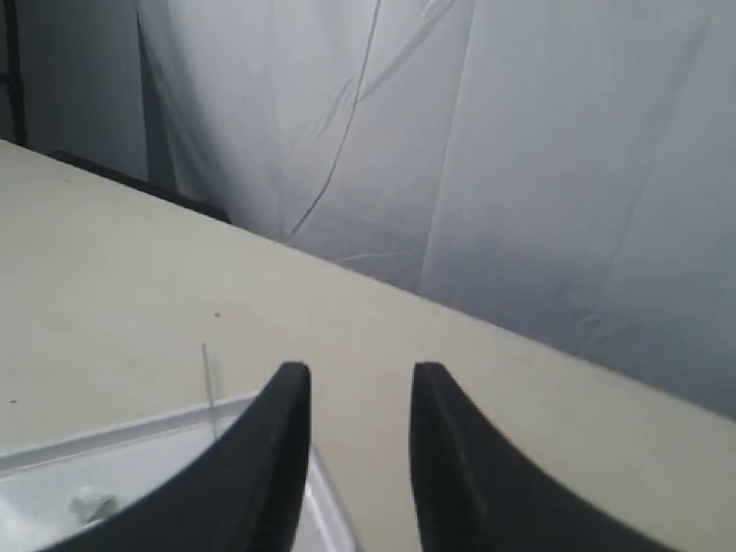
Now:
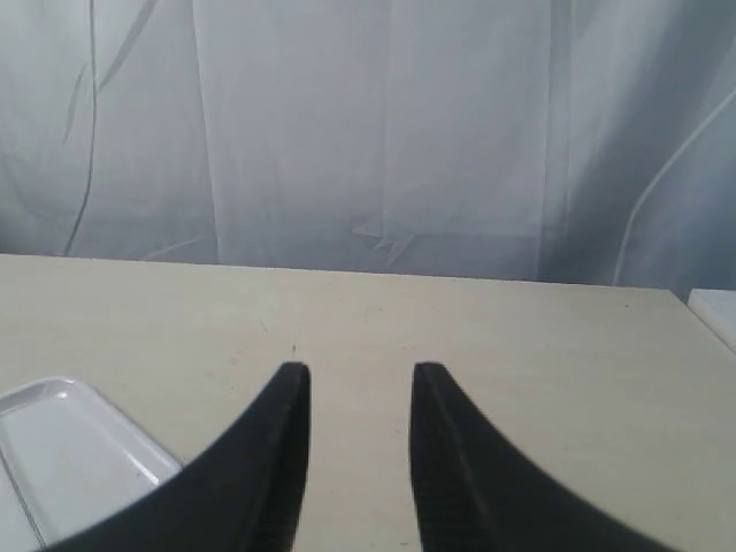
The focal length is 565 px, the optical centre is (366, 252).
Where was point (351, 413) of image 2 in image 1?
hidden
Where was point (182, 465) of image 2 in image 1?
[358, 529]
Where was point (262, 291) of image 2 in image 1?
[458, 345]
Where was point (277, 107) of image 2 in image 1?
[523, 159]
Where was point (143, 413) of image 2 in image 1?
[333, 454]
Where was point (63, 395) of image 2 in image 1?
hidden
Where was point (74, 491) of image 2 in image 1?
hidden
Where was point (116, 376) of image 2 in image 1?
[318, 403]
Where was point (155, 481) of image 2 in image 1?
[334, 539]
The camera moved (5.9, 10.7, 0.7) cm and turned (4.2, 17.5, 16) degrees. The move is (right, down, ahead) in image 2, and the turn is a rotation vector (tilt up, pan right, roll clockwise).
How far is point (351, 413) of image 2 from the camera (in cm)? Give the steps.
Match in image 1: hidden, so can't triangulate
Depth ≈ 46.2 cm
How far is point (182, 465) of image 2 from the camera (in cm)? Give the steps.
Match in image 1: (358, 529)
Lens distortion: small
Without the rotation = (358, 529) rotated by (-4.2, -17.5, -16) degrees = (268, 608)
Disparity in y = 608 - 465 = 143 px
Pixels from centre = 608 - 252 = 356 px
Depth = (focal length × move down - pixels from centre × move ahead) / disparity = (565 × 10.7 - 356 × 0.7) / 143 = (6045.5 - 249.2) / 143 = 5796.3 / 143 = 40.5 cm
